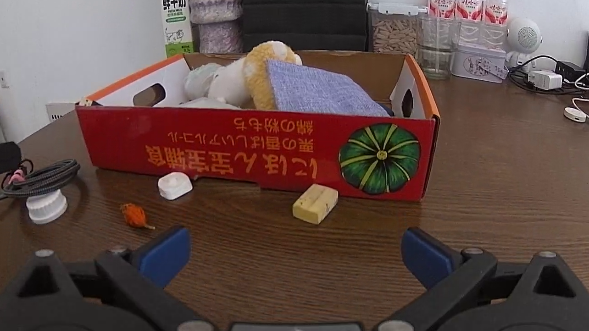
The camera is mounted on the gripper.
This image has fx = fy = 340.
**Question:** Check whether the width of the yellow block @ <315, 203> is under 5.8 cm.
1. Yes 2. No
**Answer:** 1.

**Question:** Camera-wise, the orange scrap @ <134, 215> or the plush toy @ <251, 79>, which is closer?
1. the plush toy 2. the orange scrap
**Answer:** 2.

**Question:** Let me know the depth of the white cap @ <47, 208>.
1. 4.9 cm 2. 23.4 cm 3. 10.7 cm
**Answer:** 2.

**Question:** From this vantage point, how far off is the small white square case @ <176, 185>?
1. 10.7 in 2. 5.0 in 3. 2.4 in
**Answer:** 1.

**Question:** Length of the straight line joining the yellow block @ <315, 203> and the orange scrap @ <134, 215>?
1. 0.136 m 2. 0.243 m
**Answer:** 1.

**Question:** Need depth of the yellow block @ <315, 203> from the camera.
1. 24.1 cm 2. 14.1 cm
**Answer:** 1.

